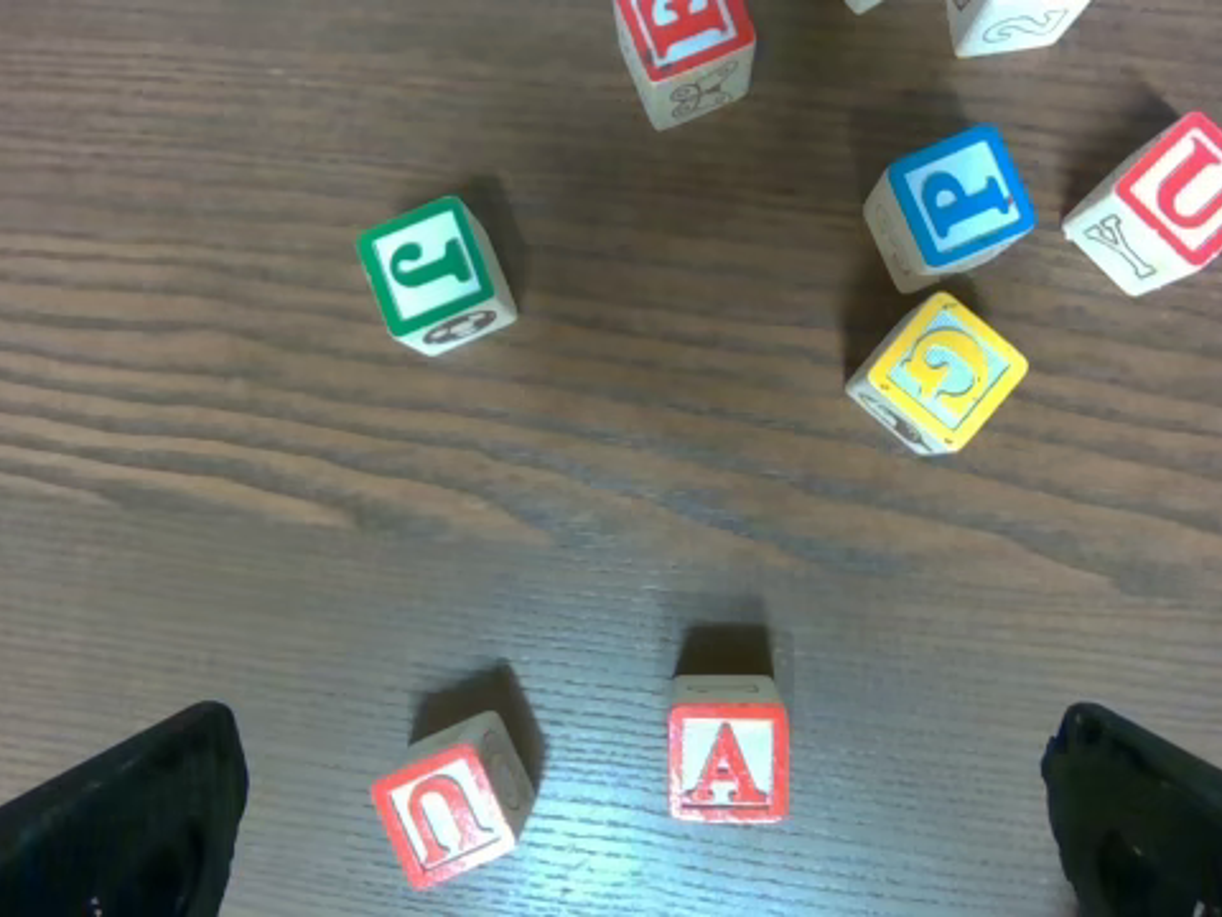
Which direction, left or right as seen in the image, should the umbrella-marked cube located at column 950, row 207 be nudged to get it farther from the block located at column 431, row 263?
right
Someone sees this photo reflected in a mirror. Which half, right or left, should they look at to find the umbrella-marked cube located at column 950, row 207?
left
